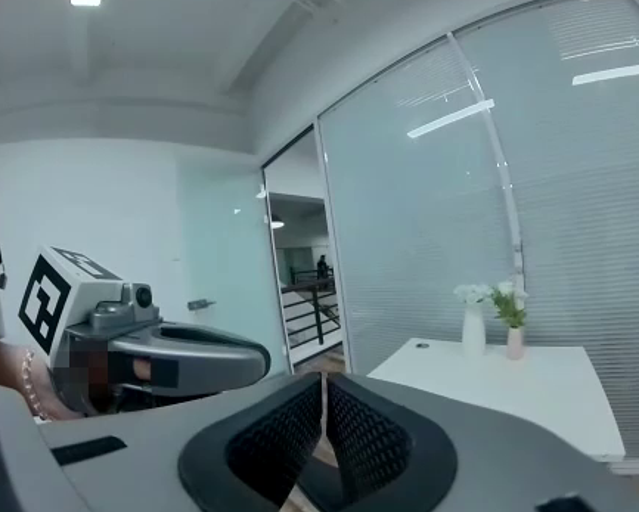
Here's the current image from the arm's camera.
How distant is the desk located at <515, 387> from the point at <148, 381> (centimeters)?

About 84.7 cm

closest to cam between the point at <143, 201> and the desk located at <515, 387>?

The desk located at <515, 387>

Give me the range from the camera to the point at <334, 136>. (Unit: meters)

About 1.395 m

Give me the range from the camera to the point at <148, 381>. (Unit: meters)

About 0.102 m

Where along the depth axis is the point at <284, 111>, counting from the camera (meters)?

About 1.726 m

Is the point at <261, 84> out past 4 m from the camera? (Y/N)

N

